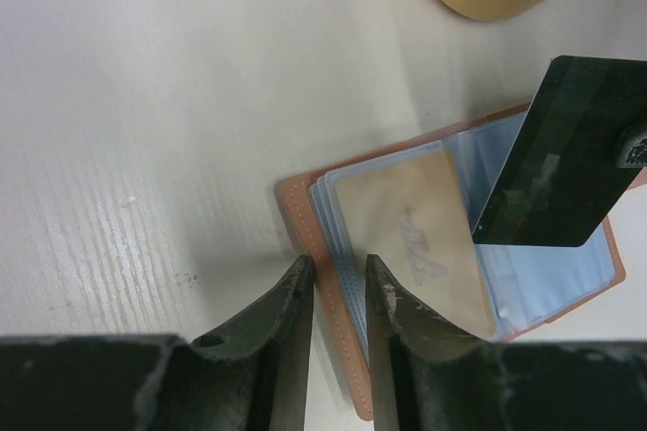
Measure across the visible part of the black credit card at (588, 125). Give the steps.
Real size ~ 8.1 cm
Edges: (501, 243), (637, 61)
Size in the image = sqrt((637 - 501)**2 + (243 - 61)**2) = 227 px
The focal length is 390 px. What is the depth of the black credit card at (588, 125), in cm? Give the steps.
Depth = focal length * real size / size in the image = 390 * 8.1 / 227 = 13.9 cm
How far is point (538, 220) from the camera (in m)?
0.16
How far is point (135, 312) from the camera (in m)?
0.14
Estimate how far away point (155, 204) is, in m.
0.14
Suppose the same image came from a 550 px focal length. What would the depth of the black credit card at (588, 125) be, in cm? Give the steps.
Depth = focal length * real size / size in the image = 550 * 8.1 / 227 = 19.6 cm
